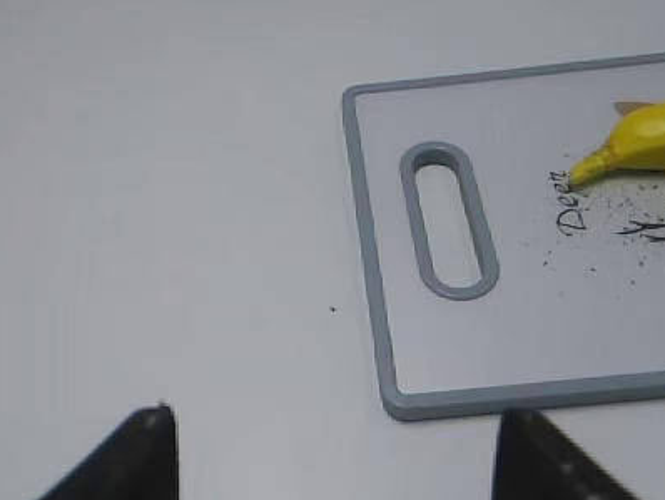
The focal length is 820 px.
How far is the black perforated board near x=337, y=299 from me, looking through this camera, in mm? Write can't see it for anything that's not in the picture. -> can't see it
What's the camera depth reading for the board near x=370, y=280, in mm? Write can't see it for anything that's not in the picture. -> around 397 millimeters
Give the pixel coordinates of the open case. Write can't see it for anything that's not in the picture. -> can't see it
